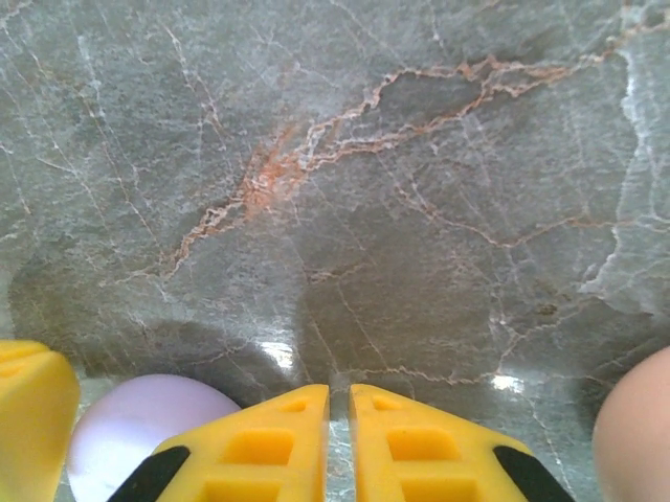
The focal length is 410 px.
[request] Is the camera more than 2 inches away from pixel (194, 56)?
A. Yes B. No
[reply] A
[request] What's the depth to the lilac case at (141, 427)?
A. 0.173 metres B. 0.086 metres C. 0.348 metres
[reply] B
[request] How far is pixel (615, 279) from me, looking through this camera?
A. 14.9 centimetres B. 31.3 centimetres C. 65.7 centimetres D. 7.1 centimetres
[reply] D
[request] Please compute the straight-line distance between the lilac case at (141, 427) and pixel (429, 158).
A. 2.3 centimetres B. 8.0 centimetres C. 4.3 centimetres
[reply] B
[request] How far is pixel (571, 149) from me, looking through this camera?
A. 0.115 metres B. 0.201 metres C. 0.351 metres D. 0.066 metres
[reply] D
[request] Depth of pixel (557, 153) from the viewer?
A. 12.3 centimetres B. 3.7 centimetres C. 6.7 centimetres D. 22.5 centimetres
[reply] C
